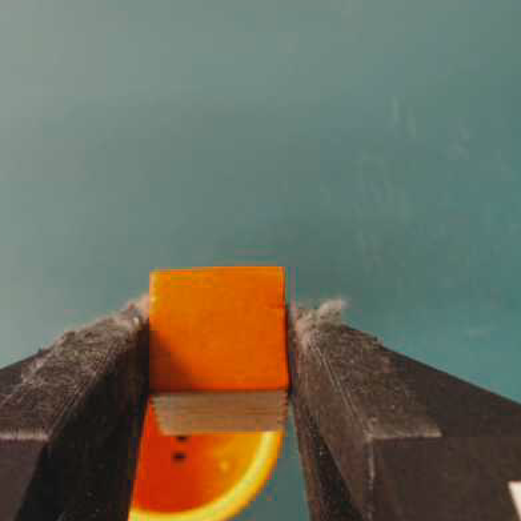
true width of the block at [217, 357]: 2.2 cm
estimated depth of the block at [217, 357]: 14.1 cm
